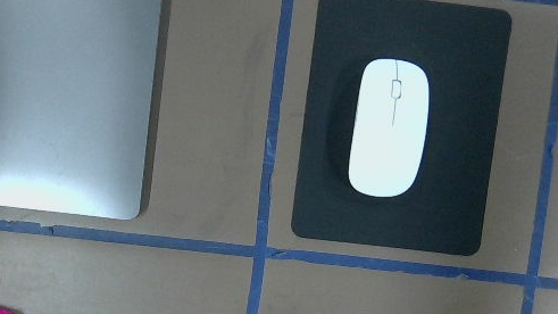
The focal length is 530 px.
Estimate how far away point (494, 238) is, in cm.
45.9
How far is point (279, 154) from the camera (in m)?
0.45
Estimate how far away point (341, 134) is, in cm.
45.2
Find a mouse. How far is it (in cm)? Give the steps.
Position in the image: (392, 106)
Edges: (380, 197), (399, 59)
Size in pixels = √((399 - 380)² + (197 - 59)²) = 139 px
Physical size ≈ 11.3 cm
Distance from the camera = focal length × physical size / size in pixels = 530 × 11.3 / 139 = 43.1 cm
